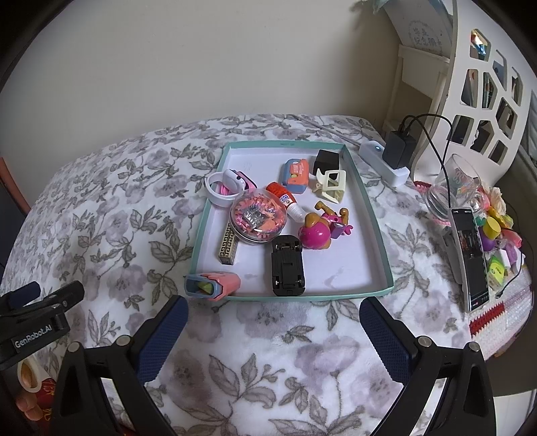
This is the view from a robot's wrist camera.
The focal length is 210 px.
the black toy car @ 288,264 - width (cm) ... 3.4
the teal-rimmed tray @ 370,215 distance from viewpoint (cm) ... 26.4
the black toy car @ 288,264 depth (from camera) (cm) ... 22.0
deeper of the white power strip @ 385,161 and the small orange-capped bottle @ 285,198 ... white power strip
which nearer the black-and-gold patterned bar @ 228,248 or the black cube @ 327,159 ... black-and-gold patterned bar
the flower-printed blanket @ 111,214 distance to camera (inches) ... 12.3
